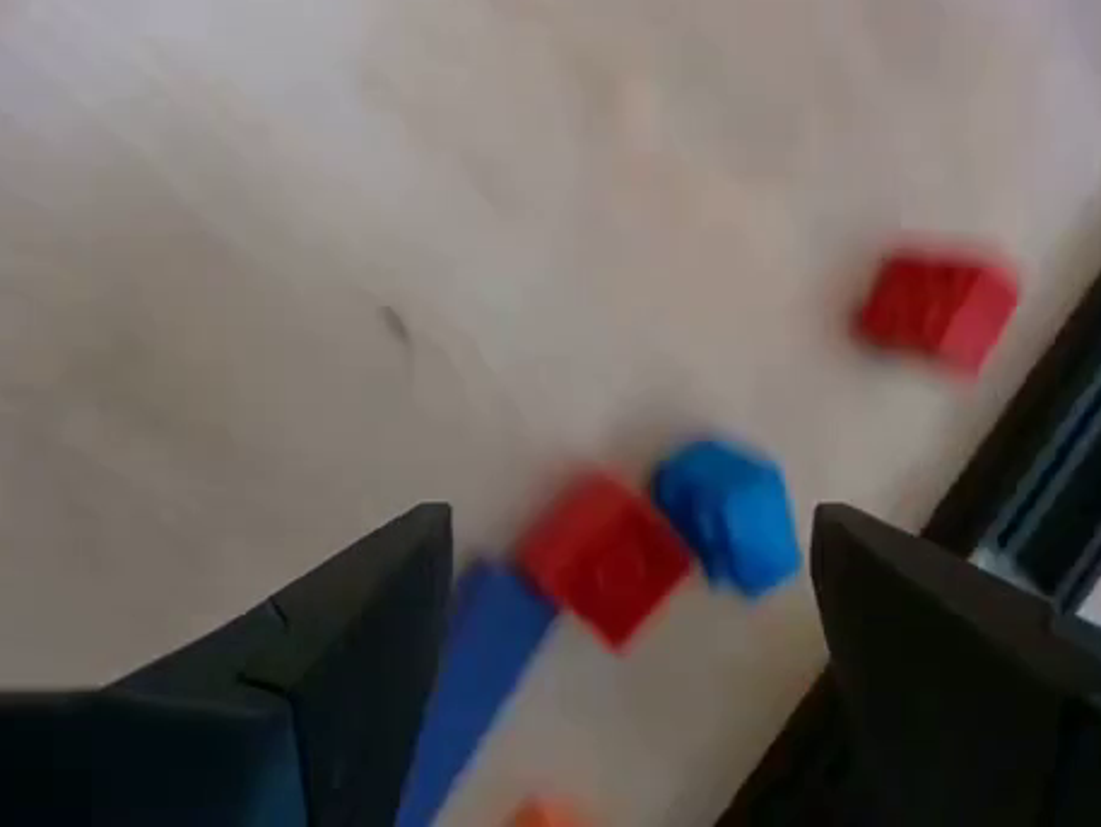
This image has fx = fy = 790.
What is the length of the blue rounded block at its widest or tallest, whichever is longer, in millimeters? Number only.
42
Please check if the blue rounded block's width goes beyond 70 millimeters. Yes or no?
No
